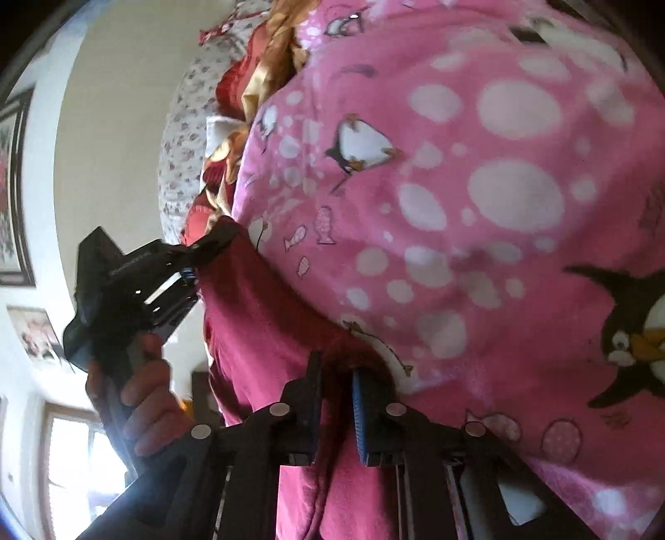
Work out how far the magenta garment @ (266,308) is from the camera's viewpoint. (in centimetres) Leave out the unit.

14.7

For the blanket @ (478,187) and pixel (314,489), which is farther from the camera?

pixel (314,489)

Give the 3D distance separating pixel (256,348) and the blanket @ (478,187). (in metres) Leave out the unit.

0.141

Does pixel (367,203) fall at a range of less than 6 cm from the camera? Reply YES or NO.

NO

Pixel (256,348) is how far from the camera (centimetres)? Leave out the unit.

15.1

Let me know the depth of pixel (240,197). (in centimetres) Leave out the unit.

24.5

